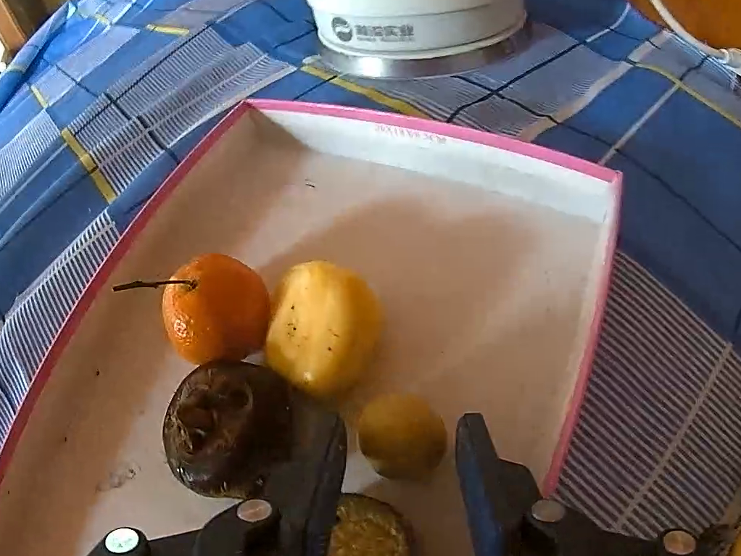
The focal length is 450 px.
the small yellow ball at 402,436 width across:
3 centimeters
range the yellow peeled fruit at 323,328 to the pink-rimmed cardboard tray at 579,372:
8 centimeters
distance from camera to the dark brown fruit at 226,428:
12 centimeters
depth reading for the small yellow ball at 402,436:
13 centimeters
